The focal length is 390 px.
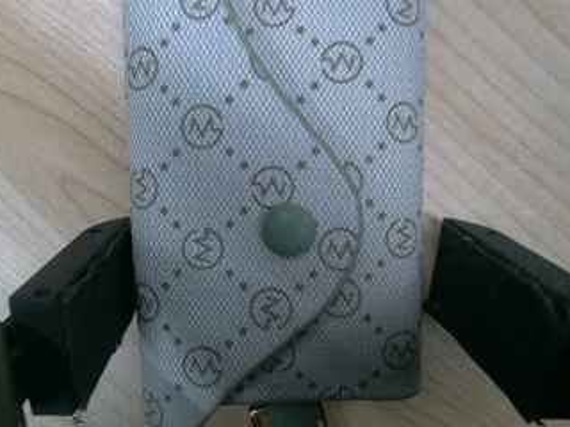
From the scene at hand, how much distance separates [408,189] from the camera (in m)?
0.083

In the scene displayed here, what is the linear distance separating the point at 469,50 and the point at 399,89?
0.106 ft

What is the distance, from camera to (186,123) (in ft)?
0.245

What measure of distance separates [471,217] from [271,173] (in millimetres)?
59

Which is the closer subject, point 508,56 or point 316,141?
point 316,141

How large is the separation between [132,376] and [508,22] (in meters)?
0.133

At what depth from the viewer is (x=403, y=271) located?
0.084m

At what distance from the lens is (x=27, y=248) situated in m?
0.096

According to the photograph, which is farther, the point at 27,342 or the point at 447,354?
the point at 447,354

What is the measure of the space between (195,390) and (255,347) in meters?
0.016

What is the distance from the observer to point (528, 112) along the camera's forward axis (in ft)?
0.338

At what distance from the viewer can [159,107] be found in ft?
0.246

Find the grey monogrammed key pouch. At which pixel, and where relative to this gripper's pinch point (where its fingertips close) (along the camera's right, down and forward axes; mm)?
(275,205), offset (-1, -8, -37)

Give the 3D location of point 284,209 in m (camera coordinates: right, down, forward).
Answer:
(0.000, -0.001, 0.074)

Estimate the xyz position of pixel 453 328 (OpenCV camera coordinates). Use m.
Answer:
(0.036, 0.025, 0.086)

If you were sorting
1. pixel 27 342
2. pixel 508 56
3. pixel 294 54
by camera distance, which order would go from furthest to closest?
pixel 508 56 → pixel 294 54 → pixel 27 342

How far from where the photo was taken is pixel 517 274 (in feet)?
0.228

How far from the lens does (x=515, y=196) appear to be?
0.105 meters
